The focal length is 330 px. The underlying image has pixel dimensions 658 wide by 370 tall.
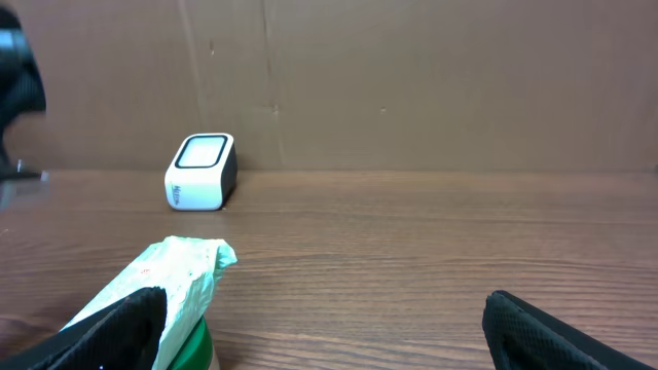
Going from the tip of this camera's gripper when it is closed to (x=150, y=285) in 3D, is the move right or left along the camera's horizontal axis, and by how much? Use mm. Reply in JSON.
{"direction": "left", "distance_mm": 113}

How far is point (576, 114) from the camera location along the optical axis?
0.54 meters

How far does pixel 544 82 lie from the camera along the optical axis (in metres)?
0.53

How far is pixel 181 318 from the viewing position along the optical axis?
19.7 centimetres

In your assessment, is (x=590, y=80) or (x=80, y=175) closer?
(x=590, y=80)

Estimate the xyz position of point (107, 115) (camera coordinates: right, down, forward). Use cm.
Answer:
(-43.2, -13.5, 65.4)

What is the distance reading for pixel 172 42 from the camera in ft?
1.89

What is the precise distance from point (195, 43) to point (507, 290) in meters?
0.59

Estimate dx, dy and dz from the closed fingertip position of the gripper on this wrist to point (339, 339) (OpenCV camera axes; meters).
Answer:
(0.013, 0.105, 0.202)

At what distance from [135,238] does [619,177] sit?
0.77m

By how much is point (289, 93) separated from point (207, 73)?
0.15 meters

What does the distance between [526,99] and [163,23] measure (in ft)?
2.03

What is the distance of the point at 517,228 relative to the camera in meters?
0.44

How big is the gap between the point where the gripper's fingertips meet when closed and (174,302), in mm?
143

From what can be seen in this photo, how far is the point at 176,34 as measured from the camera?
1.867ft

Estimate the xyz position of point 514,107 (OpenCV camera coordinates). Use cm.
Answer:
(31.1, -12.6, 54.7)

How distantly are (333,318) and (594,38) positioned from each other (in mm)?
551

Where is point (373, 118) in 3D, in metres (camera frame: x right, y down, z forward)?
(0.084, -0.114, 0.587)

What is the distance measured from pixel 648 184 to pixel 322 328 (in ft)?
1.90

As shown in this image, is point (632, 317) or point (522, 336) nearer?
point (522, 336)

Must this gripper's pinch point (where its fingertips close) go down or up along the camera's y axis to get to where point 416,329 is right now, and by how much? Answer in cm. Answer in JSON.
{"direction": "down", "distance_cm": 9.8}

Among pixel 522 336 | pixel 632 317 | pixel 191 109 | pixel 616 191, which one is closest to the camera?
pixel 522 336

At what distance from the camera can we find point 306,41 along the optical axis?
0.55 meters

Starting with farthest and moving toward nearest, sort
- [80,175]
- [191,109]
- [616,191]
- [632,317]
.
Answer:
[80,175] → [191,109] → [616,191] → [632,317]

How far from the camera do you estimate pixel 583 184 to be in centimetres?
53.9

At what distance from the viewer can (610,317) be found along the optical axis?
12.01 inches
